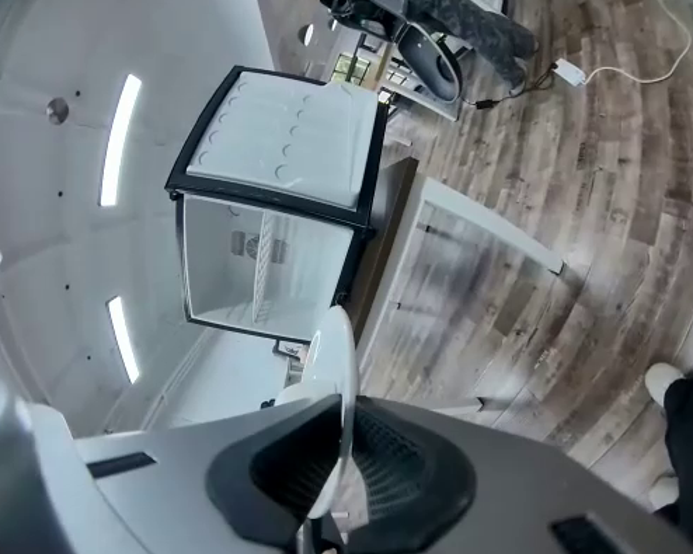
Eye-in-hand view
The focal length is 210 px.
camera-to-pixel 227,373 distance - 4434 millimeters.
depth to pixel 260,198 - 403 millimeters.
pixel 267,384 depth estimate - 4455 millimeters.
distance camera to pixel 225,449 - 50 millimeters.
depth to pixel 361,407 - 90 millimeters.
